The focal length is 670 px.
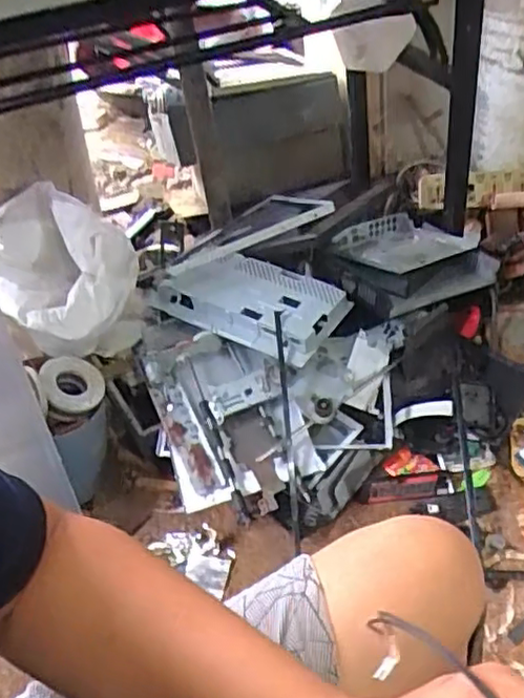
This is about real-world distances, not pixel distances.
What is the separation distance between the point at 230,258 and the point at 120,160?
1.299 m

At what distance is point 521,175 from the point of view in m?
1.313

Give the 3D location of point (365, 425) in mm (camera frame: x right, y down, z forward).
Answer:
(168, 124, 1073)

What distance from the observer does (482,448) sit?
107.9 cm

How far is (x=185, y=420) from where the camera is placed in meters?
1.076

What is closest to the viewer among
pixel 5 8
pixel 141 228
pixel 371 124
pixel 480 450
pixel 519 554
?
pixel 5 8

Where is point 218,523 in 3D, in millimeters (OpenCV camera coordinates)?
(-68, 277, 1055)

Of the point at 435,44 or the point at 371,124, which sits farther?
the point at 371,124

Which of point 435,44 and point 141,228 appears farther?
point 141,228

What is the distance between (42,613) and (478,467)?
0.866 metres

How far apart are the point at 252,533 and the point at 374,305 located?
420 millimetres

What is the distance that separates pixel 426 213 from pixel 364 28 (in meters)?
0.380

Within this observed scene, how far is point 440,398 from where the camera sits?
1069 millimetres

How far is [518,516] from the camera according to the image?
99.9 centimetres

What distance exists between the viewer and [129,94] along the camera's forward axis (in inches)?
90.86

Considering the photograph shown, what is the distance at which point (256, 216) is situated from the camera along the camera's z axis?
1.527 m

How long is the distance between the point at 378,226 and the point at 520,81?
524 mm

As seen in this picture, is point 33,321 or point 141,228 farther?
point 141,228

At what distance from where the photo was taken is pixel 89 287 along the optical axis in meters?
1.157

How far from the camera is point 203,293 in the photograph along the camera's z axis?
3.782 feet

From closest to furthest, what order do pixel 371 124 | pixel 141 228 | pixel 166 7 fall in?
pixel 166 7 < pixel 371 124 < pixel 141 228

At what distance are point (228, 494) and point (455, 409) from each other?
39.3cm

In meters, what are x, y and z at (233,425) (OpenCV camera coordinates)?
(-0.045, 0.124, 1.084)
